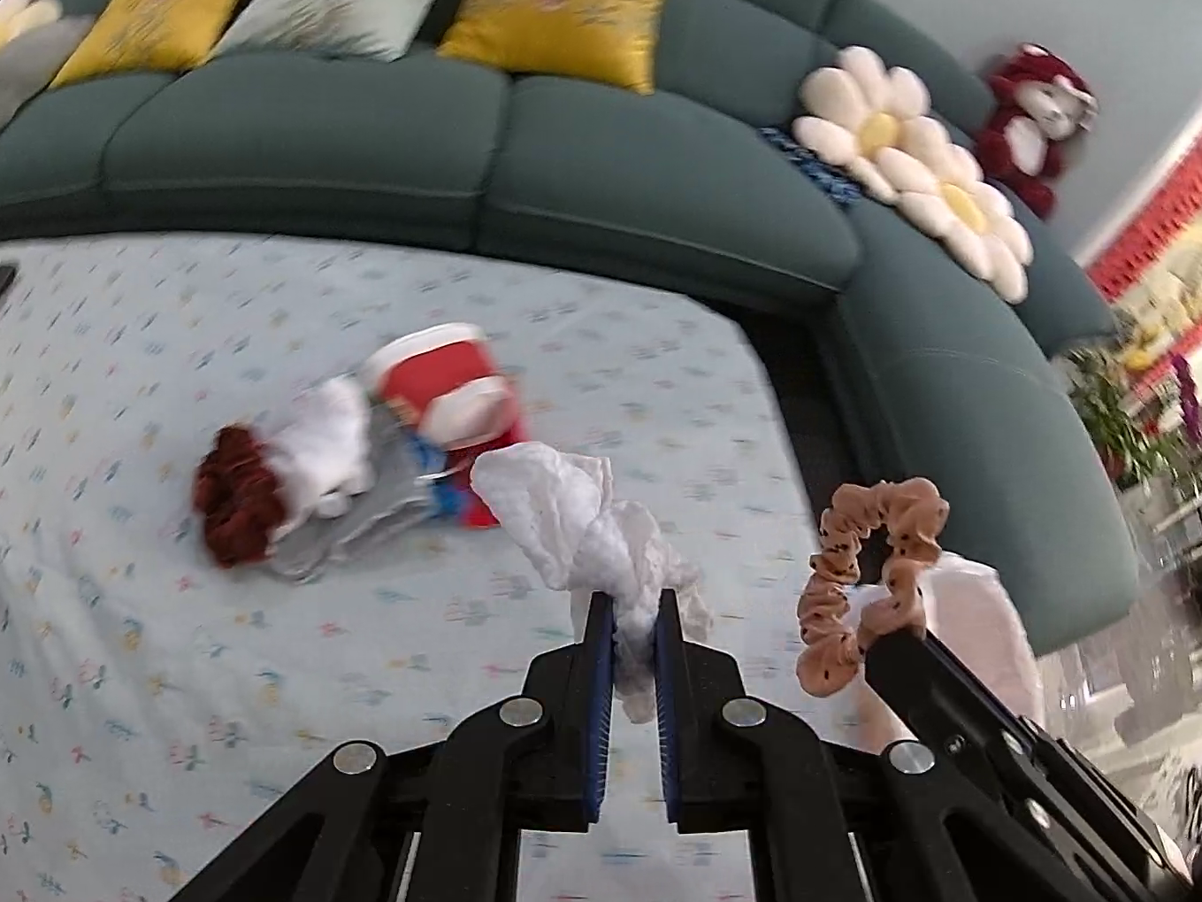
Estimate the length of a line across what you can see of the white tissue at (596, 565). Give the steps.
Physical size: about 2.9 cm
Opposite edges: (561, 590), (658, 524)
Size in the image = sqrt((658 - 561)^2 + (590 - 524)^2) = 117 px
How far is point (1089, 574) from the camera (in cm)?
68.5
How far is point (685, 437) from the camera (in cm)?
42.8
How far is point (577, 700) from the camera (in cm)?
8.3
